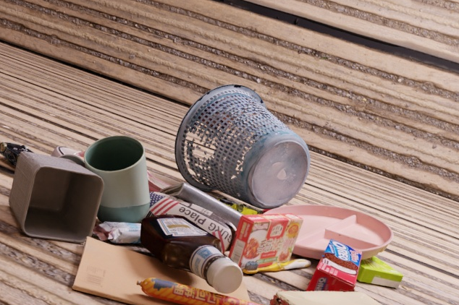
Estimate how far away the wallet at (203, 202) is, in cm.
104.1
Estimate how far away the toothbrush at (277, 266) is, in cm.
98.7
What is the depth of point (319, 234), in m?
1.141
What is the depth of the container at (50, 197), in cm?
85.5
